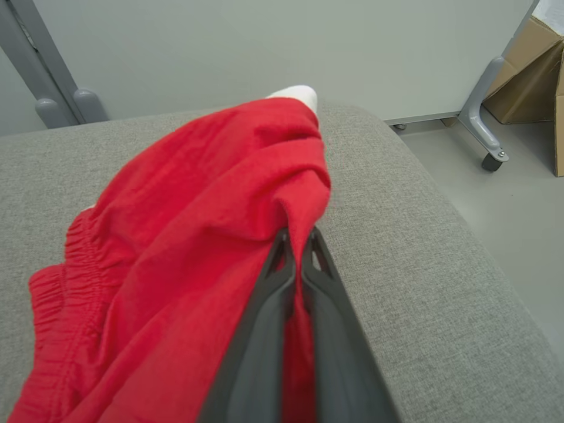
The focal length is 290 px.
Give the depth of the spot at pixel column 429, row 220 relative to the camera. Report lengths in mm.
The estimated depth of the spot at pixel column 429, row 220 from the camera is 207 millimetres.
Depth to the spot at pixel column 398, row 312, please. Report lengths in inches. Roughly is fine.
Looking through the camera, the spot at pixel column 398, row 312 is about 6 inches away.
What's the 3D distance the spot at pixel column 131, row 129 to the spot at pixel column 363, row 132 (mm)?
Taking depth into account, the spot at pixel column 131, row 129 and the spot at pixel column 363, row 132 are 199 millimetres apart.
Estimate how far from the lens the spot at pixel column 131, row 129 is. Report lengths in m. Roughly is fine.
The depth of the spot at pixel column 131, row 129 is 0.24 metres.
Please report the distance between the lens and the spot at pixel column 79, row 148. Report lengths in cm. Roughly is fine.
Seen from the camera, the spot at pixel column 79, row 148 lies at a depth of 23 centimetres.
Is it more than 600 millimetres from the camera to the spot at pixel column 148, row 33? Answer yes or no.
No
